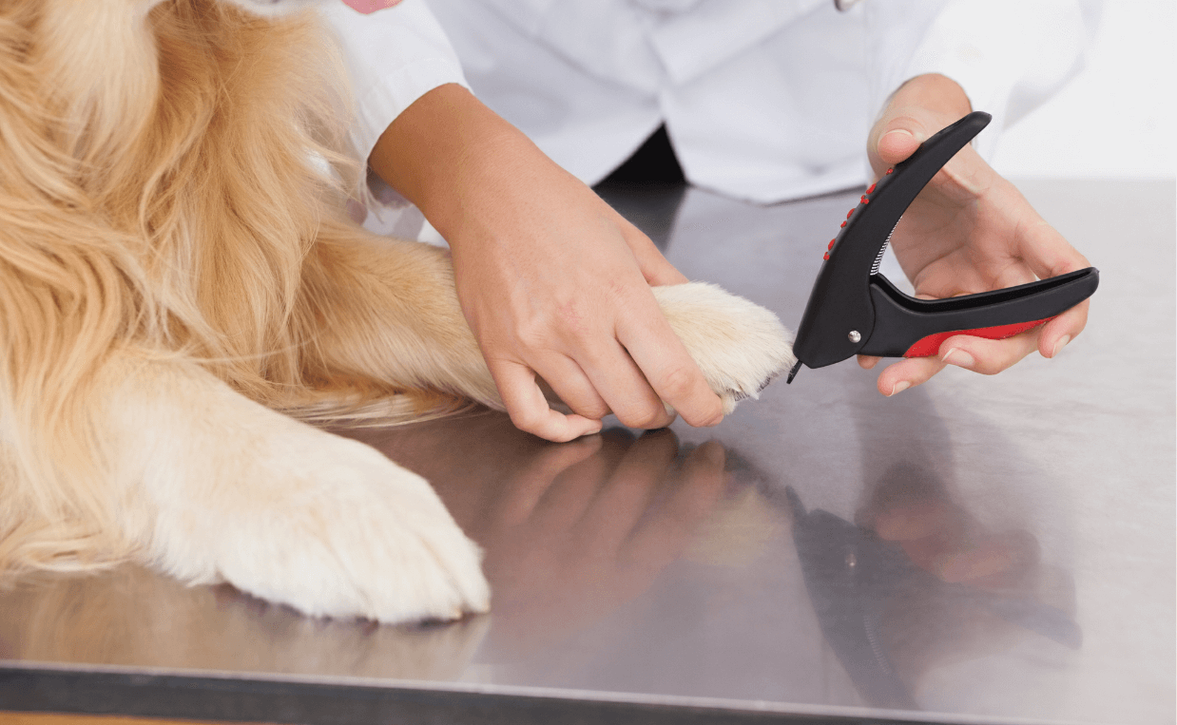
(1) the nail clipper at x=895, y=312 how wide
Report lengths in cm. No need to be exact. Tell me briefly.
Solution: The physical width of the nail clipper at x=895, y=312 comes out to 9 cm.
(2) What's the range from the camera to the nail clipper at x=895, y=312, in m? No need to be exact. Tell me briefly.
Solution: The range from the camera to the nail clipper at x=895, y=312 is 0.60 m.
